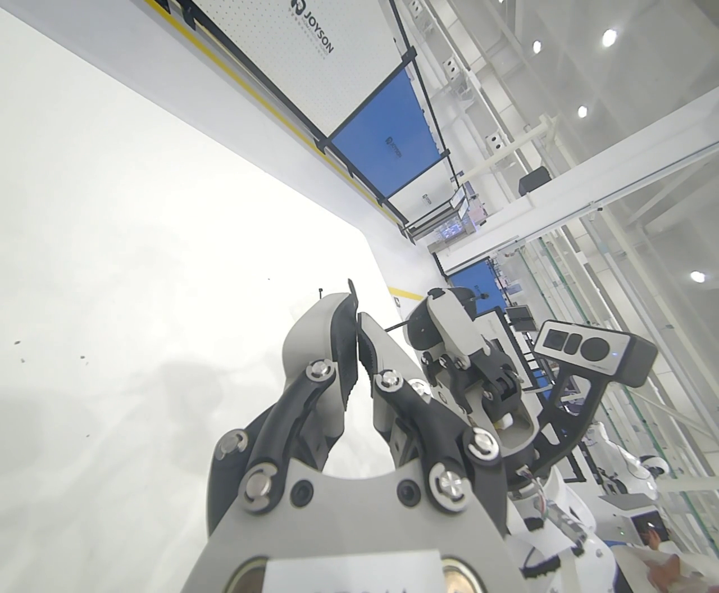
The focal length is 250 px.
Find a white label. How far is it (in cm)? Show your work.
Position in the image: (403, 571)
Edge pixels: (265, 571), (442, 571)
Size in pixels = 442 - 265 = 177 px
Real size ~ 3.4 cm
Depth = focal length * real size / size in pixels = 250 * 3.4 / 177 = 4.8 cm
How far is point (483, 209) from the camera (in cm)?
353.8
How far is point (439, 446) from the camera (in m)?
0.069
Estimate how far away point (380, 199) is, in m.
3.033
